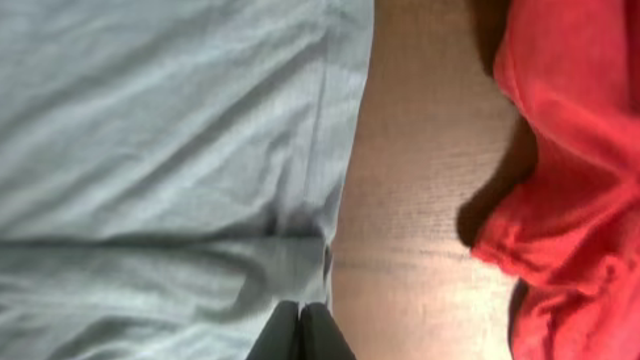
What is the distance between the camera and pixel (377, 251)? Answer: Looks like 25.4 centimetres.
Which is the far one, pixel (47, 0) or pixel (519, 155)? Answer: Pixel (519, 155) is the more distant one.
In this picture, how far from the camera is pixel (289, 183)? Answer: About 23.4 centimetres.
What's the depth of pixel (559, 283) in this frame? Answer: It's roughly 23.9 centimetres from the lens.
In this image, is pixel (22, 259) over 40 centimetres away from the camera? Answer: No.
